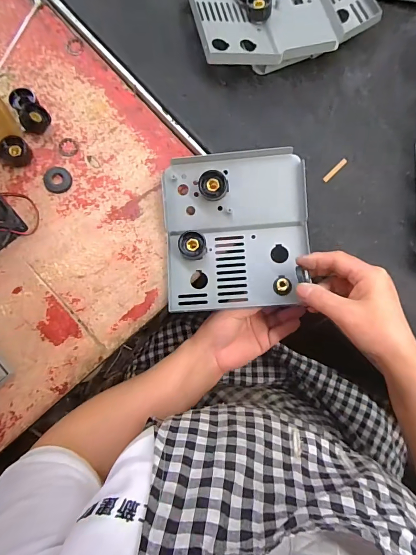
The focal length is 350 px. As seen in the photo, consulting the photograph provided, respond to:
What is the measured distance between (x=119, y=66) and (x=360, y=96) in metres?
0.303

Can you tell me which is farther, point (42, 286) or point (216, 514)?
point (42, 286)

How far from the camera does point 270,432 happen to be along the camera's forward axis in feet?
0.971

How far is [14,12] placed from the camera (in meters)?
0.453

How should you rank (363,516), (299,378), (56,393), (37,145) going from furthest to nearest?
(299,378) → (37,145) → (56,393) → (363,516)

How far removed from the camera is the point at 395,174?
0.420 meters

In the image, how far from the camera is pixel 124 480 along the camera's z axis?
0.762ft

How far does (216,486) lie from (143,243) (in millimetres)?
263

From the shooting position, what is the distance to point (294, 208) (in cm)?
39.4

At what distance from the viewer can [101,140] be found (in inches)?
16.90

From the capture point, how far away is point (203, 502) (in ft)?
0.737

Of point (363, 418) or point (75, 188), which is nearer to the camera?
point (75, 188)

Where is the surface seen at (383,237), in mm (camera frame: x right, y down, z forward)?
(203, -46, 407)

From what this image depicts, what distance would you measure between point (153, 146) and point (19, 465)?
0.358 meters

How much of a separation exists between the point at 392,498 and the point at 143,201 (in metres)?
0.363

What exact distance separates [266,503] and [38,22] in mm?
587

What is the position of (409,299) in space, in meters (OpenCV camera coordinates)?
(0.226, 0.025, 0.396)

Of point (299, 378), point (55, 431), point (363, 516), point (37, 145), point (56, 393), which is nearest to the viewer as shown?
point (363, 516)

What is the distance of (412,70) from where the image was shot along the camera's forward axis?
0.455 meters

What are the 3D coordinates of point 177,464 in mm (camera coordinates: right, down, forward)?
(-22, 132, 248)

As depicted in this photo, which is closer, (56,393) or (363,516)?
(363,516)

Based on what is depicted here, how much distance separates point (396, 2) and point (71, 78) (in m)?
0.446

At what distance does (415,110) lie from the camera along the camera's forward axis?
442mm
